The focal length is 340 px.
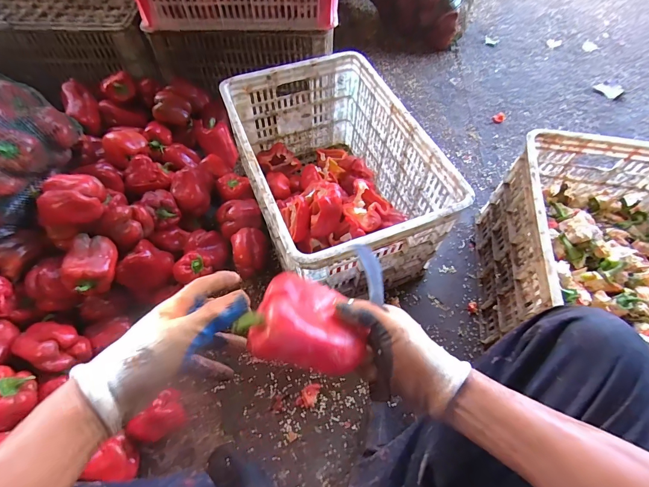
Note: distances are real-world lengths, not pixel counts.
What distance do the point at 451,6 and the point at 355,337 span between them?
1.234 metres

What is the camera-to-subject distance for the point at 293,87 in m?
0.813

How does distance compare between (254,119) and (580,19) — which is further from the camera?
(580,19)

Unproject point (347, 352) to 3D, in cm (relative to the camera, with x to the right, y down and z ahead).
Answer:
(2.4, 11.3, 34.9)

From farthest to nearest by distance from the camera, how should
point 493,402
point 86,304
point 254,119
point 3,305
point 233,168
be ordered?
point 233,168, point 254,119, point 86,304, point 3,305, point 493,402

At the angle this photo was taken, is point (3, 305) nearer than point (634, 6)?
Yes

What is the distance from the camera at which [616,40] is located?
106.5 cm

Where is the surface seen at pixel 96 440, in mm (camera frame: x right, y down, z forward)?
(-167, 144, 247)

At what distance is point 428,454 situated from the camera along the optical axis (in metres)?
0.439

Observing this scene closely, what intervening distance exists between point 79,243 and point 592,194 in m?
1.020

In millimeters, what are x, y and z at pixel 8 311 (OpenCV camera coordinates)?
(-575, 124, 614)

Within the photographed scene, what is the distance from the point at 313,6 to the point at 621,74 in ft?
2.985

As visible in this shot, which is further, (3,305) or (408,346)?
(3,305)

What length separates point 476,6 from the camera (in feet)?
4.267

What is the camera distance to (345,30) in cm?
128.1

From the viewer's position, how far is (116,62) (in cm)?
97.0

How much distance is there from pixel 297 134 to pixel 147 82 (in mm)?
433

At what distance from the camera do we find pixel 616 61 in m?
1.017

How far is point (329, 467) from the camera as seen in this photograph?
0.623 m

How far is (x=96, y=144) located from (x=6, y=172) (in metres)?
0.259

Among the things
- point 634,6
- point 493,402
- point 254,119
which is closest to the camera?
point 493,402

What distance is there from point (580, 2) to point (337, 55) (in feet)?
3.457

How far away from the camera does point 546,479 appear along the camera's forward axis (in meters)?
0.295
